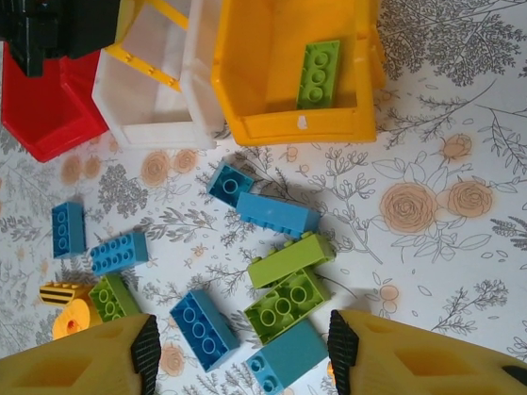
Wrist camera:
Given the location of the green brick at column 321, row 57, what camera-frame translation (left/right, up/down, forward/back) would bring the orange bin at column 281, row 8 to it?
Right: 3.1 cm / down: 6.3 cm / back: 4.0 cm

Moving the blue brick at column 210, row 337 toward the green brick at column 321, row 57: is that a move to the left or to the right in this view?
Right

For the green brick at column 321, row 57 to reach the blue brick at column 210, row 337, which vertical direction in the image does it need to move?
Down

